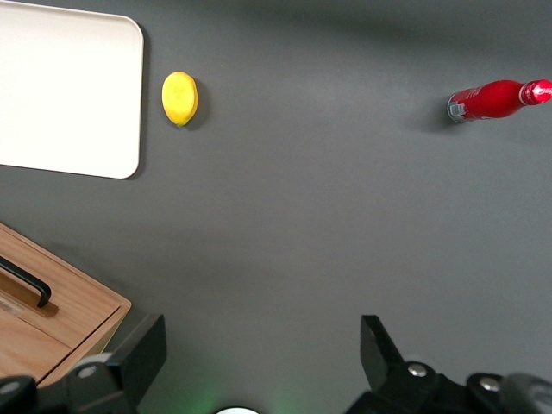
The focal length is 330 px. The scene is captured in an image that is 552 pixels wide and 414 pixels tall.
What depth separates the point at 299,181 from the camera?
1.978 feet

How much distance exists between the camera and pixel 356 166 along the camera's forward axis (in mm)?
597

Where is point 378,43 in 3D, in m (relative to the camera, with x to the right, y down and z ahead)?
(0.166, -0.277, 0.558)

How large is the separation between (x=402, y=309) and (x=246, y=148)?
431mm

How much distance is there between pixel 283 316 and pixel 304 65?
465 mm

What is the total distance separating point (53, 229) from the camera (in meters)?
0.62

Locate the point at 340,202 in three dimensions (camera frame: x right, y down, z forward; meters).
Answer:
(0.110, -0.009, 0.610)

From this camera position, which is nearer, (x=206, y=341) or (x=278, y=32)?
(x=278, y=32)

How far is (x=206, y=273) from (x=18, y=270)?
0.29 metres

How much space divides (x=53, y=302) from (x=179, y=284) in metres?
0.20

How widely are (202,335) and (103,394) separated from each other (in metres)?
0.62

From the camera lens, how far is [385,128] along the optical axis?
58.5 centimetres

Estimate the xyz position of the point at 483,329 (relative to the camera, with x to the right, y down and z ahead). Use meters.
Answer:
(0.407, 0.244, 0.658)

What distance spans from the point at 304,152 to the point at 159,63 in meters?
0.29

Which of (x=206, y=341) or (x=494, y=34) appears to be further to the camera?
(x=206, y=341)

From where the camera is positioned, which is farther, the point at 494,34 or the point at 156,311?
the point at 156,311

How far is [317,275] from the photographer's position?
63.7cm

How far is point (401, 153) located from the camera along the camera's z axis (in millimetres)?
593

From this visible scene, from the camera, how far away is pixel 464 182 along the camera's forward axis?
603mm

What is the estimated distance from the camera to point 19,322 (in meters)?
0.47

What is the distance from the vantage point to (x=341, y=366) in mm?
674
